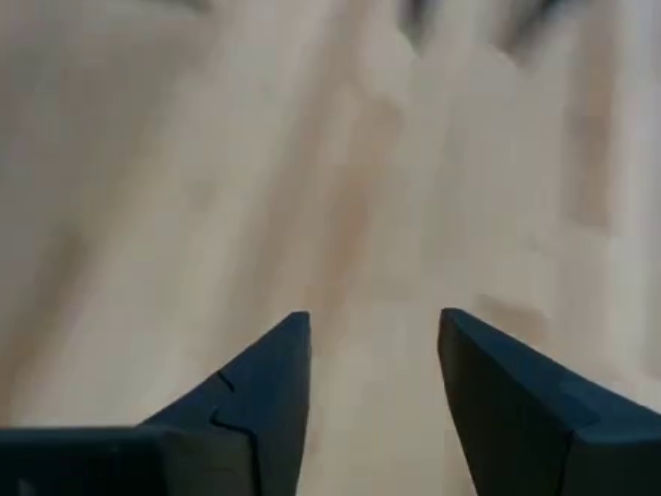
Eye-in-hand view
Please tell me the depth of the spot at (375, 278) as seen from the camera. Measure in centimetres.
34.4

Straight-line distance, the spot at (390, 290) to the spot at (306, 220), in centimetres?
7.9

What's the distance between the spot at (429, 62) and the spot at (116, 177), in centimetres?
27.5

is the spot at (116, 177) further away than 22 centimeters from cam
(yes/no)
Yes.

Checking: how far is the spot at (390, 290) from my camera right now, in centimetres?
34.1

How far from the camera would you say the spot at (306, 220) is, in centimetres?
35.9

